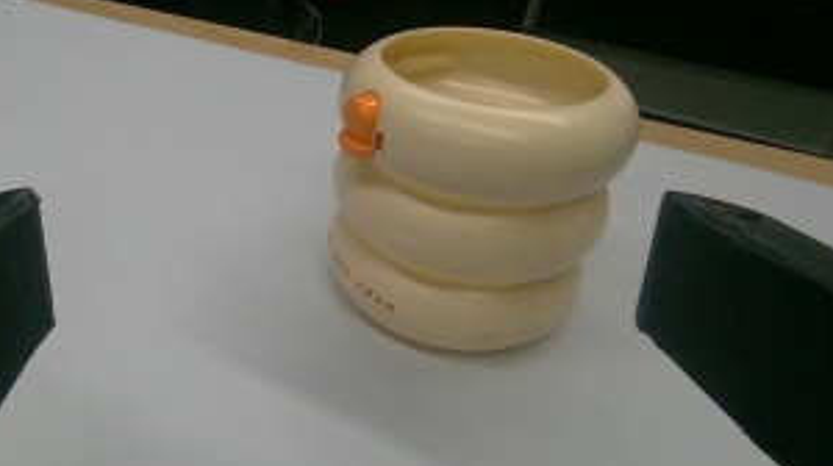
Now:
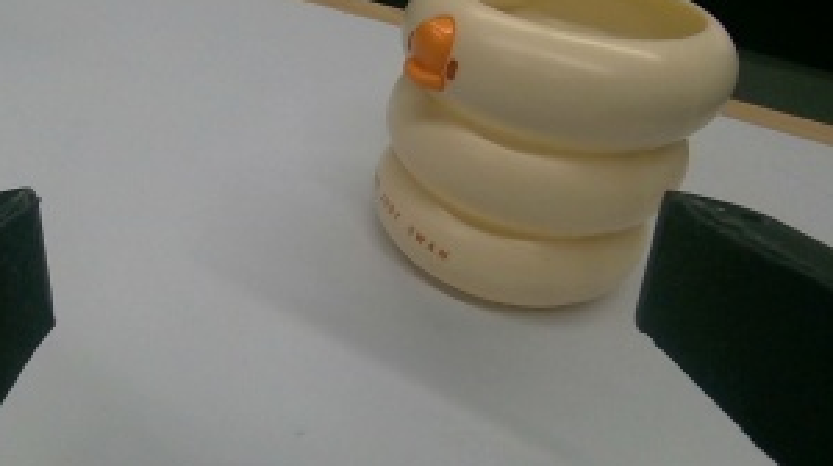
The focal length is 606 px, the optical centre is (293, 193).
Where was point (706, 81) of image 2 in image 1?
[610, 138]
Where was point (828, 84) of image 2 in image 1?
[795, 97]
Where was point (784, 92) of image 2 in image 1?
[754, 107]
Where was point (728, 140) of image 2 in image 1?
[674, 171]
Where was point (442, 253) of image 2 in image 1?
[389, 306]
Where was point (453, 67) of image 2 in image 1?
[380, 139]
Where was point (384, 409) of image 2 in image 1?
[337, 460]
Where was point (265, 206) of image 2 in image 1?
[228, 266]
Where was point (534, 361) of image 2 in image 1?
[481, 405]
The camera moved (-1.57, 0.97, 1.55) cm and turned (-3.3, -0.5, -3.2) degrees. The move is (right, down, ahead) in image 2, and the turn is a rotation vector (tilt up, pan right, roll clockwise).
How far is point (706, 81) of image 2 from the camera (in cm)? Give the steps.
Same point in image 1: (610, 138)
Lens distortion: small
With the camera's turn undone = (610, 138) rotated by (3.3, 0.5, 3.2) degrees = (622, 120)
Disparity in x = 622 − 706 = -84 px
Pixels from centre = 622 − 293 = 329 px
Depth = (focal length × move right − pixels from centre × move ahead) ÷ disparity = (606 × (-1.57) − 329 × 1.55) ÷ (-84) = (-951.42 − 509.95) ÷ (-84) = -1461.37 ÷ (-84) = 17.4 cm
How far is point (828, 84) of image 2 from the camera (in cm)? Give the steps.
Same point in image 1: (795, 97)
Lens distortion: small
With the camera's turn undone = (795, 97) rotated by (3.3, 0.5, 3.2) degrees = (815, 89)
Disparity in x = 815 − 828 = -13 px
Pixels from centre = 815 − 293 = 522 px
Depth = (focal length × move right − pixels from centre × move ahead) ÷ disparity = (606 × (-1.57) − 522 × 1.55) ÷ (-13) = (-951.42 − 809.1) ÷ (-13) = -1760.52 ÷ (-13) = 135.4 cm
